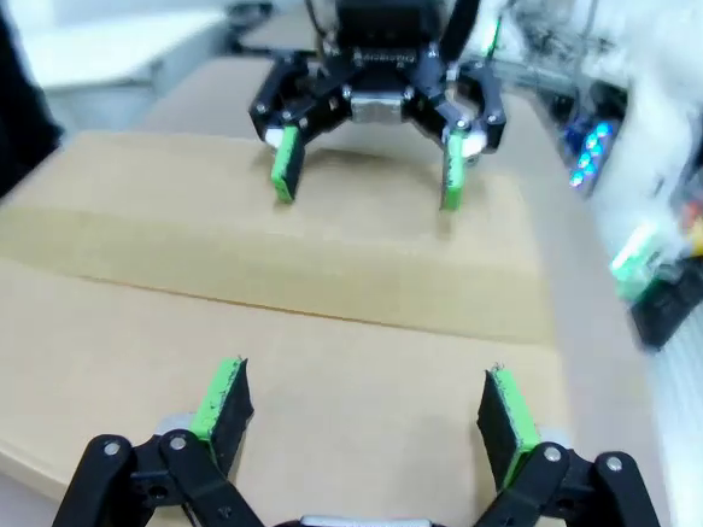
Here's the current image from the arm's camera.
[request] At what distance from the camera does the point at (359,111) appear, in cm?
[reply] about 27.5 centimetres
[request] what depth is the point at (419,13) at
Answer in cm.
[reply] about 25.0 centimetres
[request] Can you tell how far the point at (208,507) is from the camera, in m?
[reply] about 0.077 metres
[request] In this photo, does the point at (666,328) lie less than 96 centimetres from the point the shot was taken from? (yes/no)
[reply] yes
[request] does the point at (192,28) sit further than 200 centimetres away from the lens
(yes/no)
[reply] no
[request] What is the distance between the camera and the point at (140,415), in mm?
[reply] about 150 millimetres
